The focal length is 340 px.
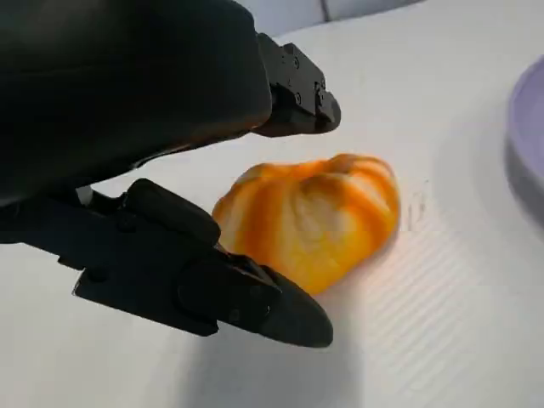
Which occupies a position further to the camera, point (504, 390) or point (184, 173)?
point (184, 173)

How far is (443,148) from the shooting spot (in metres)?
0.217

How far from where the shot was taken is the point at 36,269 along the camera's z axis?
309 millimetres

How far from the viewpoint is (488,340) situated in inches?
5.42

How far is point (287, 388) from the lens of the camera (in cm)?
15.5

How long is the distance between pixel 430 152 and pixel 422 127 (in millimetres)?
28

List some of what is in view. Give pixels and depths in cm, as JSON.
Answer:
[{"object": "bread", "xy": [310, 217], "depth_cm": 16.3}]

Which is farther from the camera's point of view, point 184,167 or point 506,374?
point 184,167

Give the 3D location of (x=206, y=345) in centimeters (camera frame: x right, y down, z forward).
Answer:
(-3.9, 7.9, 18.8)

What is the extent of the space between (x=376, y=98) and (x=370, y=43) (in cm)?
9.6

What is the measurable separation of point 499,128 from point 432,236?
0.092 metres

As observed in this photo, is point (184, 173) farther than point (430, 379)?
Yes

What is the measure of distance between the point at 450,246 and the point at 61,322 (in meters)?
0.268

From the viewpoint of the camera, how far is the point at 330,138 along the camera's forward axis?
270 mm

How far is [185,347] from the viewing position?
0.192 meters

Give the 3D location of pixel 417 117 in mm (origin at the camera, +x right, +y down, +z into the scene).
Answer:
(104, -65, 246)

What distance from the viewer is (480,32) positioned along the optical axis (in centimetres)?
28.6

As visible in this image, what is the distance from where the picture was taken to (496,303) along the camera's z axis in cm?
14.6
